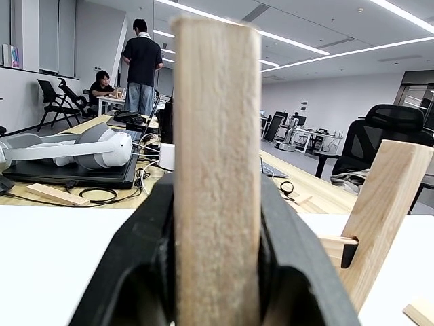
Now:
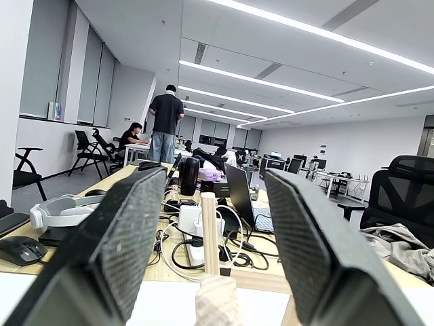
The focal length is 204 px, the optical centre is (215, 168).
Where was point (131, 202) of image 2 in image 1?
moved
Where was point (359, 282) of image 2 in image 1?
on the gripper
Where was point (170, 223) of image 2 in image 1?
[150, 163]
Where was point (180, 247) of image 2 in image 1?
hidden
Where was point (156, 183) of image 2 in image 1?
moved
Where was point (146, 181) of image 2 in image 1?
moved
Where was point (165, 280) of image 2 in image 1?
hidden
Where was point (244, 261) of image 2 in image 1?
hidden
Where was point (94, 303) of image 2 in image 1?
on the gripper
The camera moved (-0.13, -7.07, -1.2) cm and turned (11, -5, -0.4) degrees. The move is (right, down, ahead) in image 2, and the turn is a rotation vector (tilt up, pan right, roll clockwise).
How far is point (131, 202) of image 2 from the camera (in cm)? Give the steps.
In image 1: it moved, so can't triangulate
Depth by eye ≈ 6.6 cm
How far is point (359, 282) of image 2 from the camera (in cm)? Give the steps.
In image 1: it moves with the camera, so can't triangulate
Depth by eye ≈ 4.8 cm
